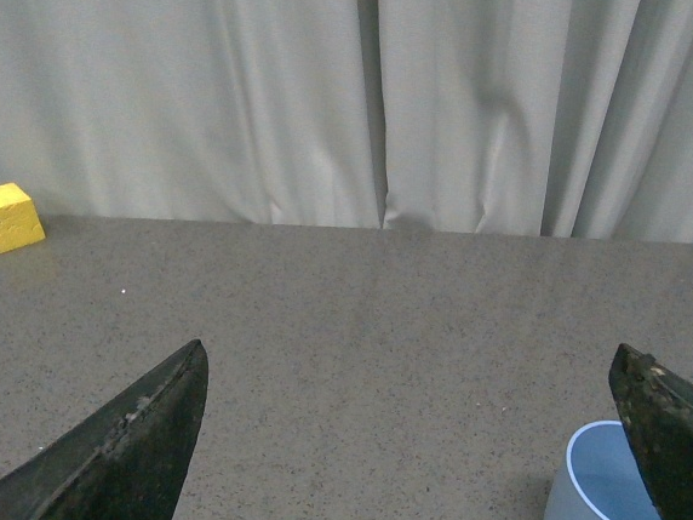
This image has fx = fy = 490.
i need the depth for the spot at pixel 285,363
about 467 millimetres
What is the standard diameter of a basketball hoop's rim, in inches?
18 inches
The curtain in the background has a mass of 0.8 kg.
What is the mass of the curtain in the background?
The curtain's mass is 0.8 kg.
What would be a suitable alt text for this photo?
Two dark gripper fingers reach over a speckled grey surface with a pale cup and a yellow block, in front of a light grey curtain.
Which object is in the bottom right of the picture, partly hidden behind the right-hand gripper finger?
It is a pale bluish-white cup.
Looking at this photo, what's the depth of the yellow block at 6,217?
about 598 millimetres
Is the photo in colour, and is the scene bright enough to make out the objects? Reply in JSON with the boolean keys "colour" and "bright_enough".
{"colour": true, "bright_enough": true}
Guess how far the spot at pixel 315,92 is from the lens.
about 591 millimetres
